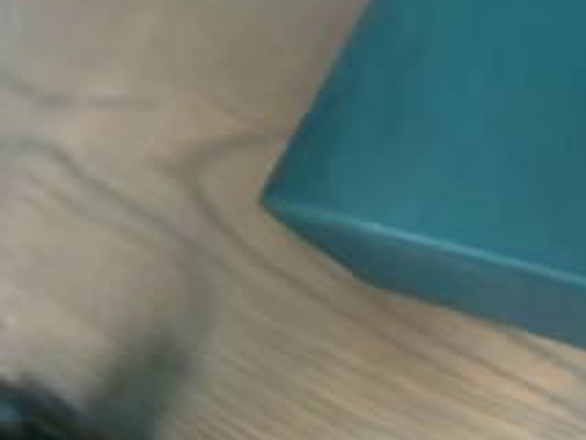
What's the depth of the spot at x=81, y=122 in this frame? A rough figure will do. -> 699 mm.
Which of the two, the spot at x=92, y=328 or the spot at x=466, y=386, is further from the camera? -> The spot at x=92, y=328.
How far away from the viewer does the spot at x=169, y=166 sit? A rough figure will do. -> 599 mm.
